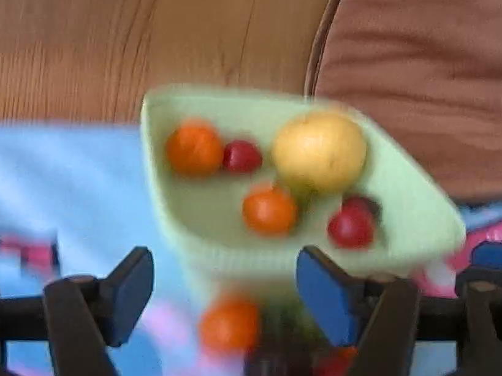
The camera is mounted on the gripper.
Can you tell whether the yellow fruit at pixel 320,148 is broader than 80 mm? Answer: no
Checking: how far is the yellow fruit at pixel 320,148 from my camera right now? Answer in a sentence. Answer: Along the camera's viewing axis, the yellow fruit at pixel 320,148 is 29.0 cm out.
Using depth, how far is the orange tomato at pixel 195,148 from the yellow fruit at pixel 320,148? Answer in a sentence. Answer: Between the orange tomato at pixel 195,148 and the yellow fruit at pixel 320,148, the distance is 8.1 cm.
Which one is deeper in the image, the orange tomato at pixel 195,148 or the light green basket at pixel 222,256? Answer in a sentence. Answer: Between the light green basket at pixel 222,256 and the orange tomato at pixel 195,148, the one lying at greater depth is the orange tomato.
